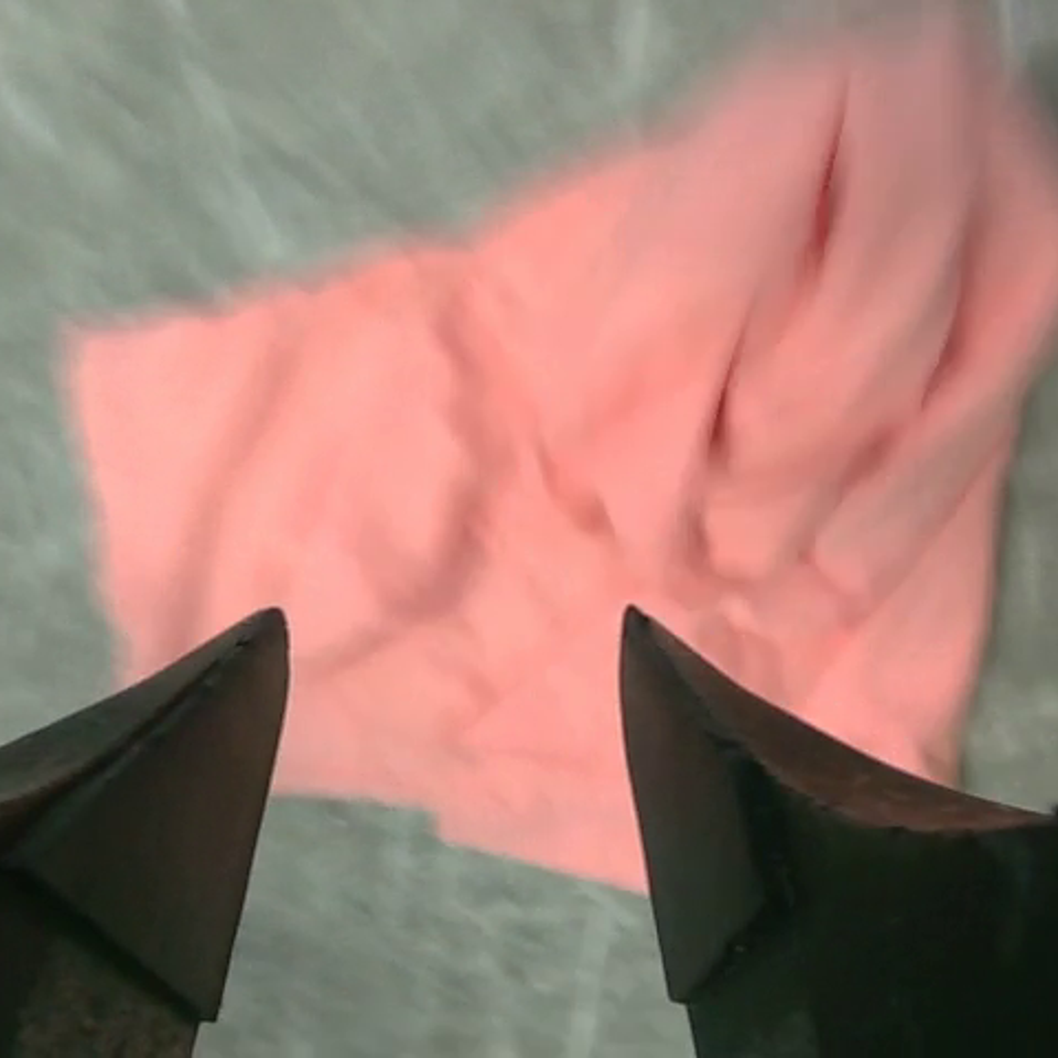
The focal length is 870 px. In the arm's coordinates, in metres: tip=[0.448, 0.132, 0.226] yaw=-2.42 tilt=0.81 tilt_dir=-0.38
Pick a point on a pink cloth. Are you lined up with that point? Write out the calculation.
Pink cloth: pixel (710, 386)
Spot straight below the gripper: (709, 486)
Offset right in the picture ≈ -0.001 m
Offset up in the picture ≈ 0.038 m
Picture right, in the arm's axes = (cos(yaw), sin(yaw)) = (cos(-2.42), sin(-2.42)) = (-0.751, -0.661)
Picture up, in the arm's axes = (-sin(yaw), cos(yaw)) = (0.661, -0.751)
Move = offset right × picture right + offset up × picture up = -0.001 × (-0.751, -0.661) + 0.038 × (0.661, -0.751) = (0.026, -0.028) m
New position = tip + move = (0.448, 0.132) + (0.026, -0.028) = (0.474, 0.104) m
Length of the move = √(0.026² + (-0.028)²) = 0.038 m
Lined up (within 0.02 m)? 0.038 ≥ 0.02, so no
